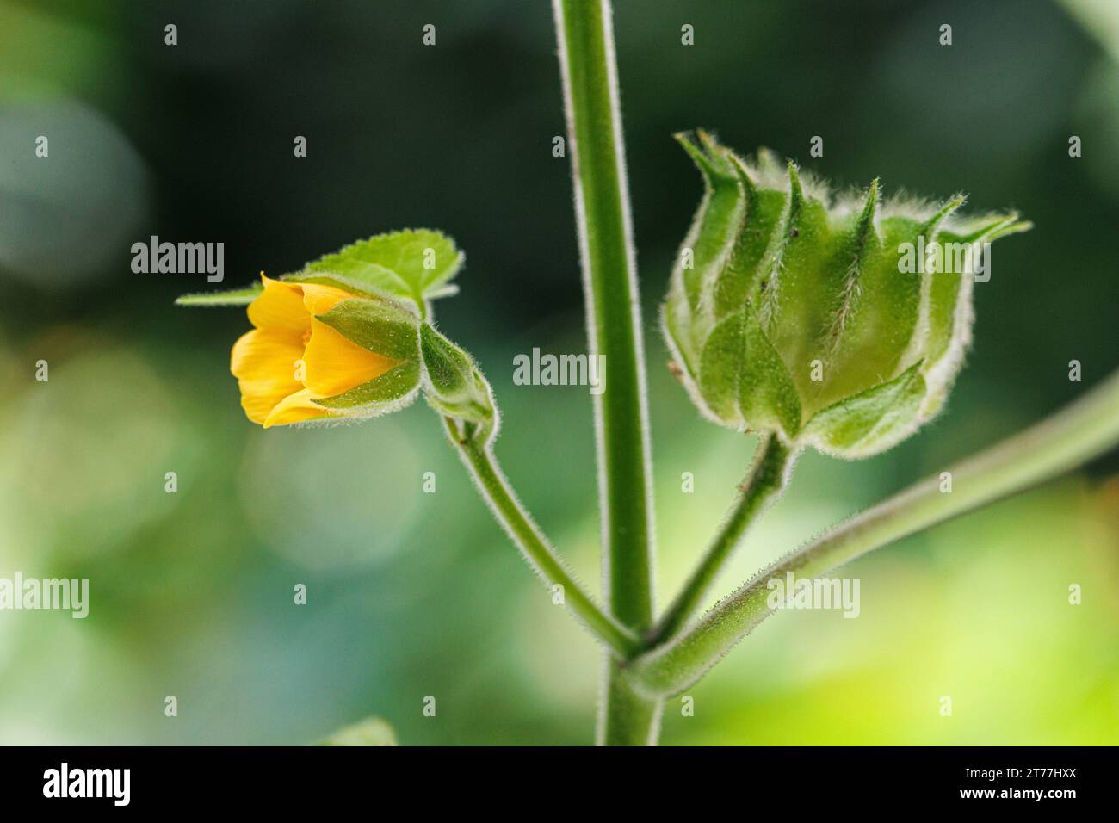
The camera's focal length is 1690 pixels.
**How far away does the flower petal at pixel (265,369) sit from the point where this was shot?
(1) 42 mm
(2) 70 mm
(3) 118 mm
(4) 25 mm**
(3)

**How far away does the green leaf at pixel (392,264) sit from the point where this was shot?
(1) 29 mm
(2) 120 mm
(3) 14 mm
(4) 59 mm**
(2)

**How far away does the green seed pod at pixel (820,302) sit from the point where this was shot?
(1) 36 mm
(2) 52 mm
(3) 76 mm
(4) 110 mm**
(4)

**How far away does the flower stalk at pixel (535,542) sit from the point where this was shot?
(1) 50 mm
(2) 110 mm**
(2)

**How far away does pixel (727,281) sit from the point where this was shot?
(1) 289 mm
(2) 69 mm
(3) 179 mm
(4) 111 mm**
(4)

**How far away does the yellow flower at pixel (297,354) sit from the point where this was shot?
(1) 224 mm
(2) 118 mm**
(2)

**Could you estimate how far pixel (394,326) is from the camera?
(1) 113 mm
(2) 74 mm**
(1)

